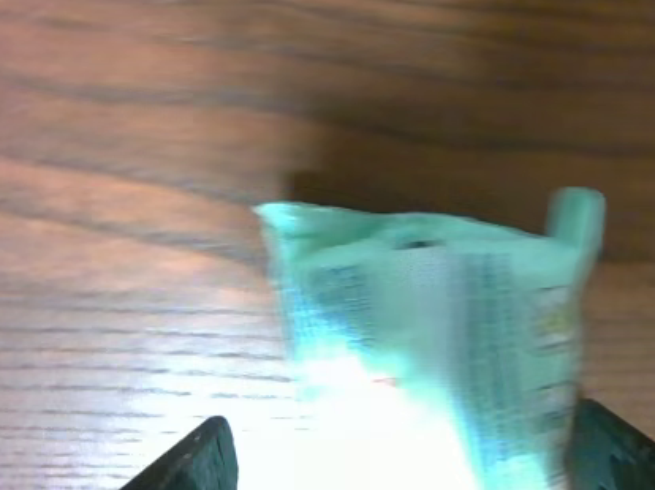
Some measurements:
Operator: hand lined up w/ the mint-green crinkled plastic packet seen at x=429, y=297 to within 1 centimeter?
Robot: no
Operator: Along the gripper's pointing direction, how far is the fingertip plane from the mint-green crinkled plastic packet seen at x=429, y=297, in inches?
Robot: That'd be 0.8 inches.
